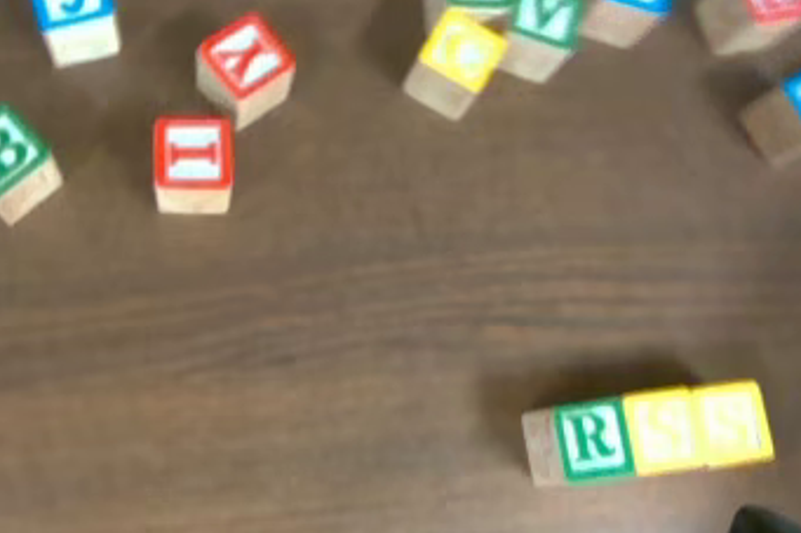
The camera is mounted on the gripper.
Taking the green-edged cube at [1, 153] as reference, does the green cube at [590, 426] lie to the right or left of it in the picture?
Right.

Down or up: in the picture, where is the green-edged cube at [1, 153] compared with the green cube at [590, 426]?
Up.

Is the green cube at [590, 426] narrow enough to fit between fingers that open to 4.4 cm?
Yes.

